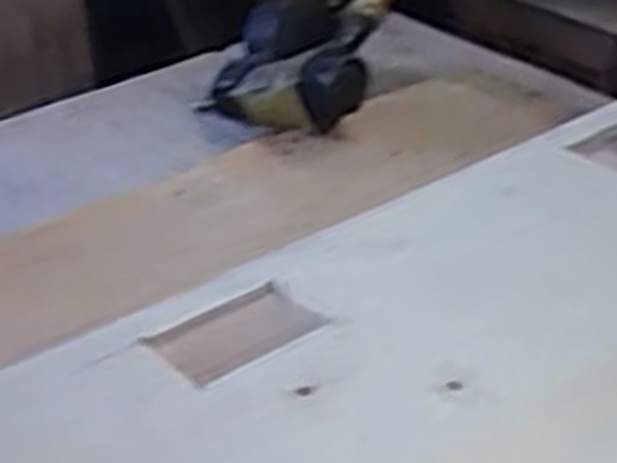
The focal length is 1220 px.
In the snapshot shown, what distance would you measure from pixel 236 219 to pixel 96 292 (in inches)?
8.80

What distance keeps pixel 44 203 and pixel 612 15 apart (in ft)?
3.719

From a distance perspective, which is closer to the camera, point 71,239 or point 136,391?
point 136,391

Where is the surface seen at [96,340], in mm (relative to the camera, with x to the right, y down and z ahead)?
(-174, 89, 1026)

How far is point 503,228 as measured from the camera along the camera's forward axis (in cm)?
120.0

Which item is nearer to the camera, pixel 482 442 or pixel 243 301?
pixel 482 442

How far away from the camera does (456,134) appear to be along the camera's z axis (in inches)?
60.54

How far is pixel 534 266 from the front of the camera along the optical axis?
1149 mm

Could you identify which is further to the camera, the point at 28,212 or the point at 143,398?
the point at 28,212

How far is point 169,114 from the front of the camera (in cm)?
164.8

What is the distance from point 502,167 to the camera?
4.262 ft

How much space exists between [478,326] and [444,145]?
51.0cm

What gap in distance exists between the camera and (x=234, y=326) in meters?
1.093

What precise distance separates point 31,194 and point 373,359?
616 mm

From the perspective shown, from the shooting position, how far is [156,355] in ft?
3.345

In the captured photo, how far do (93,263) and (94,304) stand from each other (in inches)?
1.99

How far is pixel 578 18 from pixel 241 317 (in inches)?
48.32

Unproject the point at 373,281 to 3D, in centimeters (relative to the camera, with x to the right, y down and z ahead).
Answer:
(5.8, 4.4, 109.8)

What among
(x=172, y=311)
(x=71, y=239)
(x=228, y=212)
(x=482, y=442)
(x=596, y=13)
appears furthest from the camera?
(x=596, y=13)

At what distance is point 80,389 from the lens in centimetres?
95.6

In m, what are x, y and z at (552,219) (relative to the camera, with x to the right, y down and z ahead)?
(0.245, -0.012, 1.226)

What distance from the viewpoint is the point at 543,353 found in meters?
1.035

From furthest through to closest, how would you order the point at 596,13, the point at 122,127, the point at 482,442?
the point at 596,13 > the point at 122,127 > the point at 482,442
